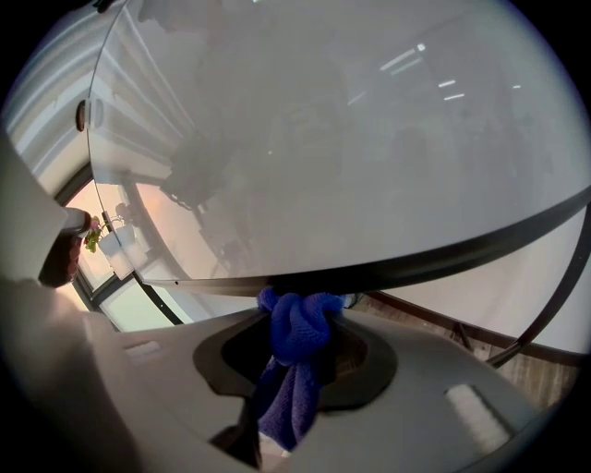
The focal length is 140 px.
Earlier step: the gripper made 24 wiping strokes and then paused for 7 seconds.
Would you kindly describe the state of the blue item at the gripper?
Bunched up
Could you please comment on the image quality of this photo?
The image is somewhat soft, with strong fisheye distortion and dark corners.
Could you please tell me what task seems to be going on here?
Wiping a whiteboard
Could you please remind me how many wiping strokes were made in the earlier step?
The gripper made 24 wiping strokes.
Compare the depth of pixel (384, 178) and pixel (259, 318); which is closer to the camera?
Pixel (384, 178).
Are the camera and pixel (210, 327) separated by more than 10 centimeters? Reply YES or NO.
NO.
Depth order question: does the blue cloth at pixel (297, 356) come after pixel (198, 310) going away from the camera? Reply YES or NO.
NO.
